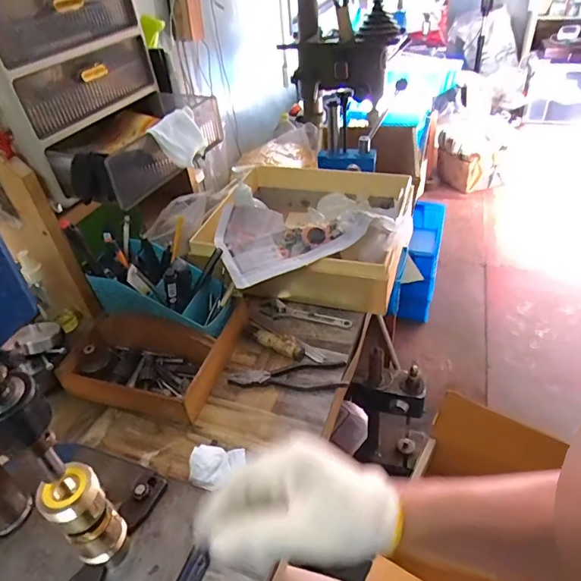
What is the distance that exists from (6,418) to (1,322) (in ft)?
0.243

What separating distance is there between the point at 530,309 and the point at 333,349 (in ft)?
4.507

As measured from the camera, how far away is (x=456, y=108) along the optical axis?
2.614 m

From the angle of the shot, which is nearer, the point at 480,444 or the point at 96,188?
the point at 96,188

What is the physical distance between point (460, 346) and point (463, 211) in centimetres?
72.2

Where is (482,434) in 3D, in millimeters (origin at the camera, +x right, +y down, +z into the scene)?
(328, 246, 774)

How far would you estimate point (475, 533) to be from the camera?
353 mm

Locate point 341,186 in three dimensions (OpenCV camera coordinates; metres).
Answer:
(0.098, -0.199, 0.869)

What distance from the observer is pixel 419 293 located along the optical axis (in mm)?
1603

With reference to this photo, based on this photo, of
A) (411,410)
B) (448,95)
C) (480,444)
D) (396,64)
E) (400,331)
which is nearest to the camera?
(480,444)

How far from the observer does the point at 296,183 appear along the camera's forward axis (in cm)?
89.4

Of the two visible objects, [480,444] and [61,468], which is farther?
[480,444]

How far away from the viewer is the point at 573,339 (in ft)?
5.351

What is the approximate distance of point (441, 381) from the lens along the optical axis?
1.517 m

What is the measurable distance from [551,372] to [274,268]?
1.236 meters

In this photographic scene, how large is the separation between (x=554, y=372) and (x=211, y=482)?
1.357 m

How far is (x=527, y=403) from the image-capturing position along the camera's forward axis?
1484 millimetres

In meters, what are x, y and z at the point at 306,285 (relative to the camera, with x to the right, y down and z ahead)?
(0.024, -0.008, 0.696)

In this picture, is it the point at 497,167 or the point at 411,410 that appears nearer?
the point at 411,410

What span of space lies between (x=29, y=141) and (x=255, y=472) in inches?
19.90

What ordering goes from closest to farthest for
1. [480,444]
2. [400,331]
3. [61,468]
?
[61,468], [480,444], [400,331]

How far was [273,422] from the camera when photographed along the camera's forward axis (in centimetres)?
55.3

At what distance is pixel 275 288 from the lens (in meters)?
0.718
